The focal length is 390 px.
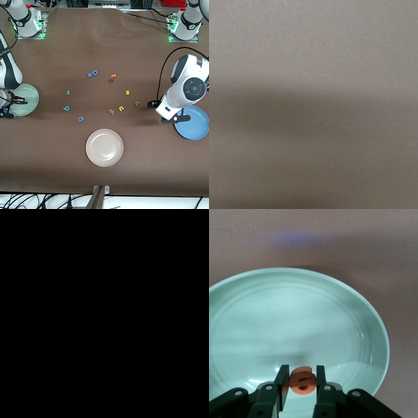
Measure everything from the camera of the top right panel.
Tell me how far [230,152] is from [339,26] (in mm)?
125

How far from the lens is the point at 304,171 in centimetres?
30.8

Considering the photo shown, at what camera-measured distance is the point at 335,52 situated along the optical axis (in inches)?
11.65

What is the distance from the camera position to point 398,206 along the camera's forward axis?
32.3 centimetres

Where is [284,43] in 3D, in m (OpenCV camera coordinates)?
(-0.022, -0.044, 0.290)

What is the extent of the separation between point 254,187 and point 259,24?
12.6 cm

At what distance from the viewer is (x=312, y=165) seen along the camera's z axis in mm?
308

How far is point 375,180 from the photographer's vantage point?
31.7cm

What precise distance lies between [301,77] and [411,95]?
8.5 cm

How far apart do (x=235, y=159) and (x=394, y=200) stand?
13.4 cm

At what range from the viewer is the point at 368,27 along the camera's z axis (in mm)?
296

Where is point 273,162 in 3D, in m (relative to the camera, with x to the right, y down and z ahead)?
(-0.032, 0.046, 0.304)

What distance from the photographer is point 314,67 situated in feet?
0.97

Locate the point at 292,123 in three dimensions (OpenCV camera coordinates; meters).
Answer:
(-0.017, 0.015, 0.301)

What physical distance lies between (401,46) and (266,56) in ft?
0.33

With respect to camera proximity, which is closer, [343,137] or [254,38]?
[254,38]

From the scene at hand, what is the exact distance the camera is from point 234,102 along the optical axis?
0.958 feet

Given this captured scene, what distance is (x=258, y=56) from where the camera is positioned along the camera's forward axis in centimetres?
28.9

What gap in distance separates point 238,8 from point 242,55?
0.03m
